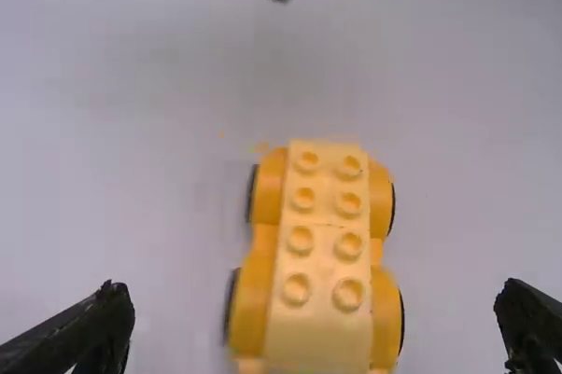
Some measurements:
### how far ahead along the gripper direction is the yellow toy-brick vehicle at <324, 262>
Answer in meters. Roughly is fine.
about 0.02 m

